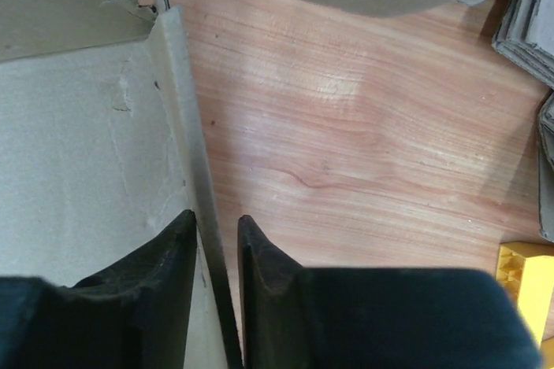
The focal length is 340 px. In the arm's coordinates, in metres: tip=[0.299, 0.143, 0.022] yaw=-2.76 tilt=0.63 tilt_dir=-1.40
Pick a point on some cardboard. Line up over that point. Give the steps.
Cardboard: pixel (53, 162)
Where the gripper would land: (214, 211)
Offset right in the image ≈ -0.069 m
Offset up in the image ≈ 0.026 m
Image right, in the arm's axes = (cos(yaw), sin(yaw)) = (cos(-2.76), sin(-2.76)) = (-0.928, -0.372)
Image up, in the arm's axes = (-sin(yaw), cos(yaw)) = (0.372, -0.928)
Move = offset right × image right + offset up × image up = -0.069 × (-0.928, -0.372) + 0.026 × (0.372, -0.928) = (0.074, 0.002) m
Target = tip + move = (0.299, 0.143) + (0.074, 0.002) = (0.373, 0.145) m
Distance to move = √(0.074² + 0.002²) = 0.074 m
Lined up already (within 0.02 m)? 0.074 ≥ 0.02, so no
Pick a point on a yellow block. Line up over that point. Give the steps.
Yellow block: pixel (531, 263)
Where the gripper would land: (214, 211)
Offset right in the image ≈ 0.162 m
Offset up in the image ≈ -0.034 m
Image right, in the arm's axes = (cos(yaw), sin(yaw)) = (cos(-2.76), sin(-2.76)) = (-0.928, -0.372)
Image up, in the arm's axes = (-sin(yaw), cos(yaw)) = (0.372, -0.928)
Move = offset right × image right + offset up × image up = 0.162 × (-0.928, -0.372) + (-0.034) × (0.372, -0.928) = (-0.163, -0.029) m
Target = tip + move = (0.299, 0.143) + (-0.163, -0.029) = (0.136, 0.114) m
Distance to move = √((-0.163)² + (-0.029)²) = 0.166 m
Lined up already (within 0.02 m)? 0.166 ≥ 0.02, so no
